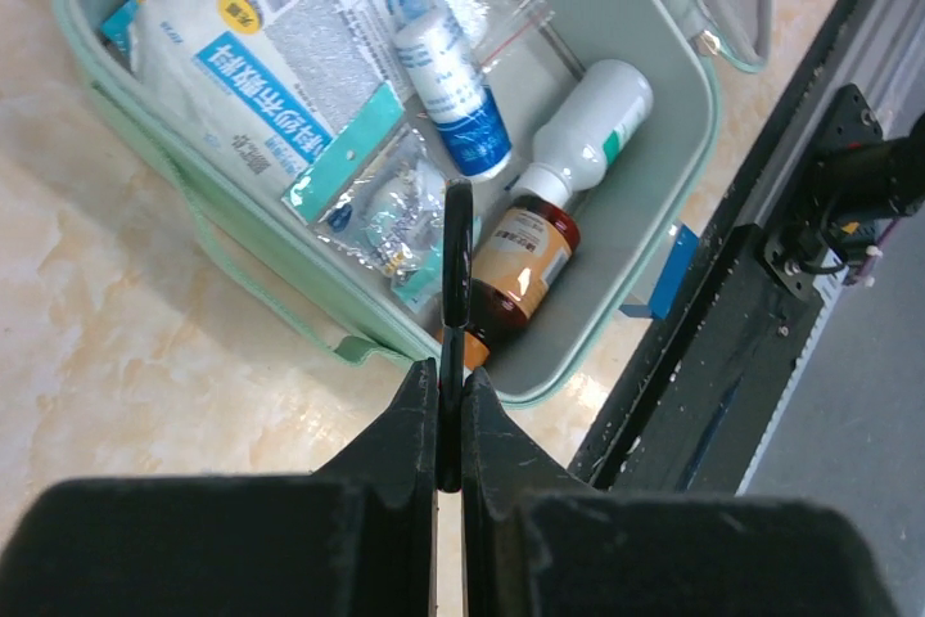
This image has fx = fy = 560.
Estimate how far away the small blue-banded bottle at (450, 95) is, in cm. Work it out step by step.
Actual size ≈ 3.1 cm
Endpoints: (426, 108), (483, 79)
Size in the image = √((483 − 426)² + (108 − 79)²) = 64 px
Depth = focal length × actual size ÷ size in the image = 560 × 3.1 ÷ 64 = 27.1 cm
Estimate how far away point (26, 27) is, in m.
0.231
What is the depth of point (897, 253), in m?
0.541
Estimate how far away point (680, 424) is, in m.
0.415
